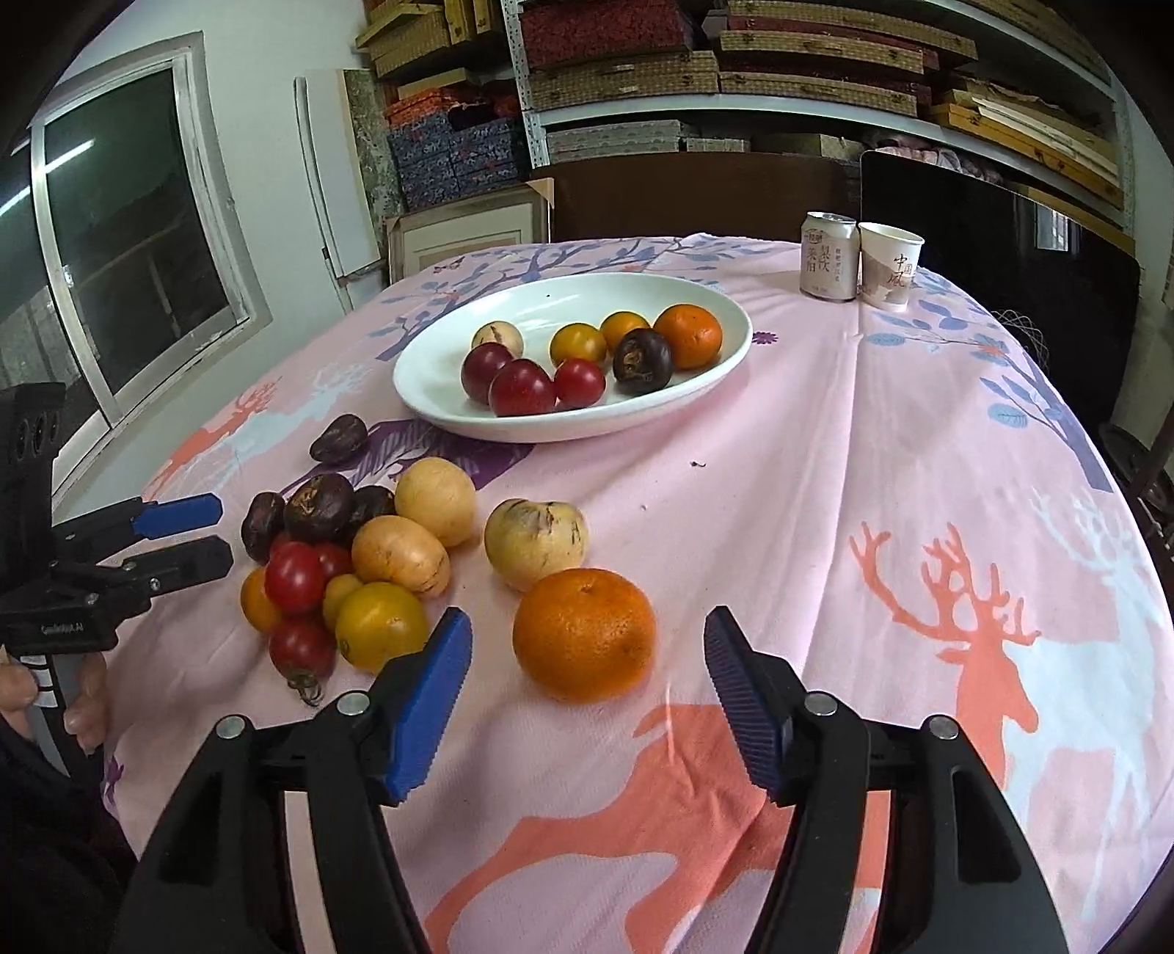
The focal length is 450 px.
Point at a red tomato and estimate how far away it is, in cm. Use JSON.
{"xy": [295, 581], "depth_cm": 15.2}
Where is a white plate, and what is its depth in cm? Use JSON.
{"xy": [425, 379], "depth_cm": 31.2}
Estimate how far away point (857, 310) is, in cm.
36.4
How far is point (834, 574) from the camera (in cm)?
16.6
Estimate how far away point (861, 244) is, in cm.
34.8
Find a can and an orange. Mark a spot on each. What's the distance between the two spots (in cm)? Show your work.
Can: at (829, 236), depth ≈ 34.6 cm
Orange: at (585, 627), depth ≈ 13.1 cm
Difference in the image plane ≈ 38.2 cm
Depth difference = 34.6 − 13.1 = 21.5 cm
Distance = √(difference in the image plane² + depth difference²) = √(38.2² + 21.5²) = 43.8 cm
